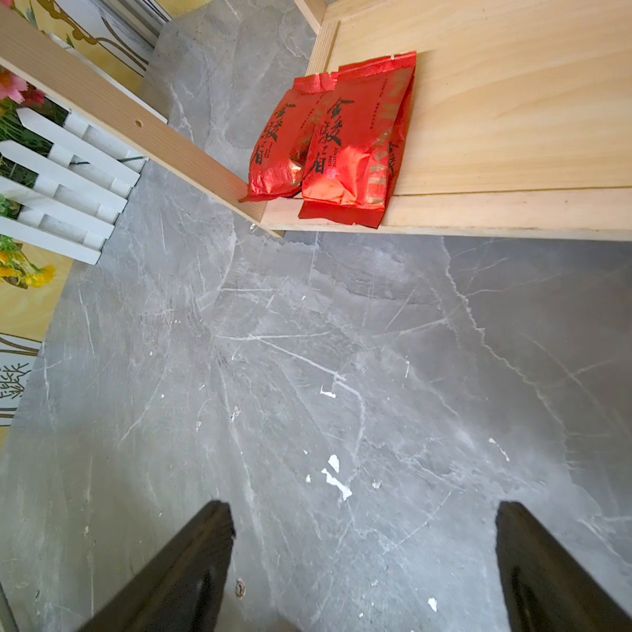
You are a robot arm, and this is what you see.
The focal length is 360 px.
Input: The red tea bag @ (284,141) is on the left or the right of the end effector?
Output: Left
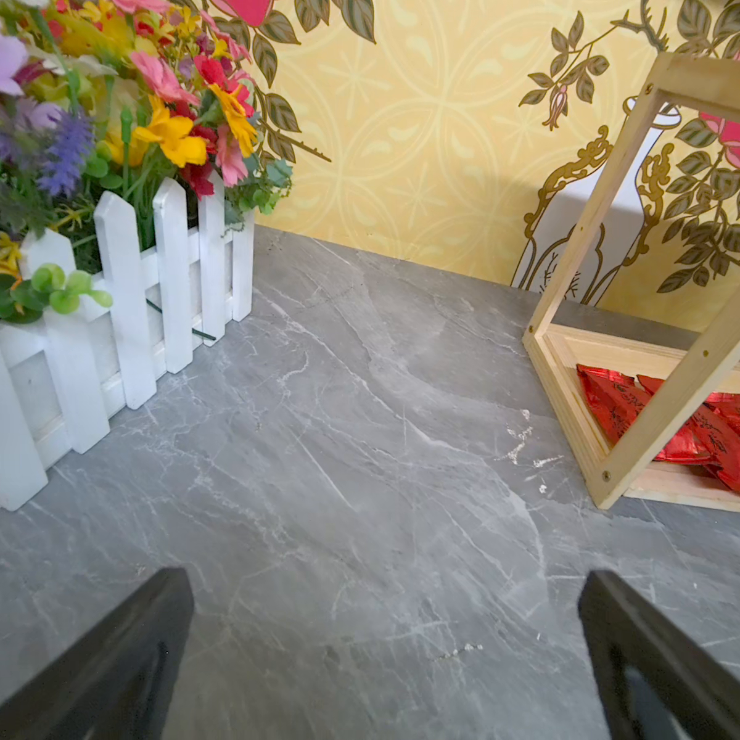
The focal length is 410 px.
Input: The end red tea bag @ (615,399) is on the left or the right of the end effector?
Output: Right
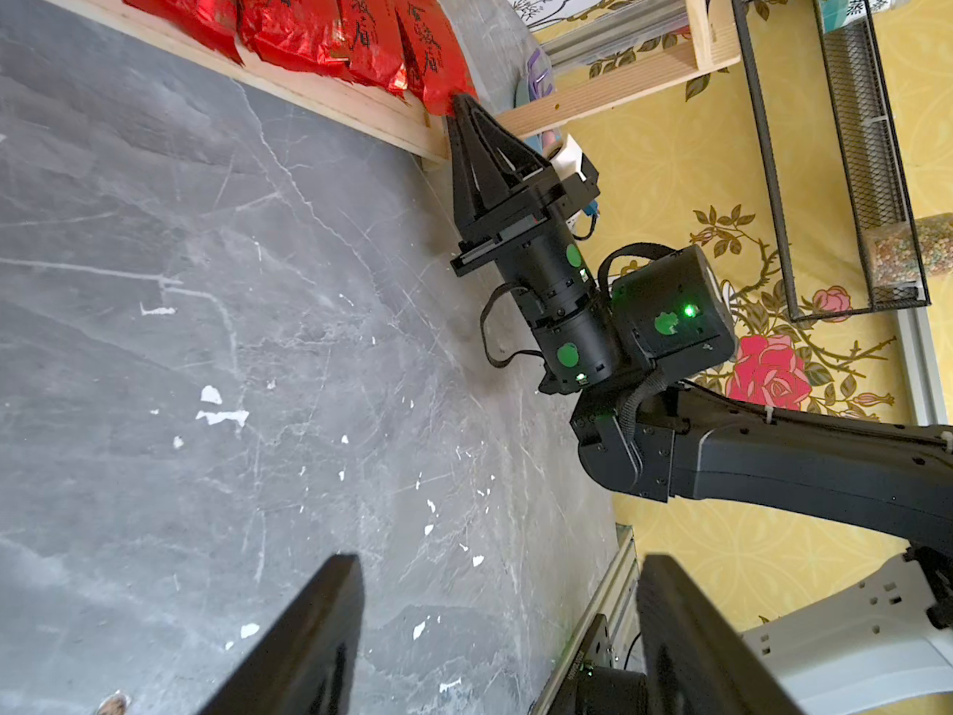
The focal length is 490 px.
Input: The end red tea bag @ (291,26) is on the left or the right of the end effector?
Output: Left
